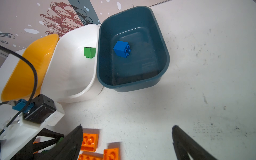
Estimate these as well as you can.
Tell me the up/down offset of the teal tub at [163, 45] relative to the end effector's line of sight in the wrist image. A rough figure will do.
6 cm up.
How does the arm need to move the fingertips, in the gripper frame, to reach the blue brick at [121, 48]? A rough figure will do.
1 cm to the left, 4 cm up and 21 cm forward.
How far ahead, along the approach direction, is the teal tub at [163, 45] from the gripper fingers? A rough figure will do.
About 14 cm.
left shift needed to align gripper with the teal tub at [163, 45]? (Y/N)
N.
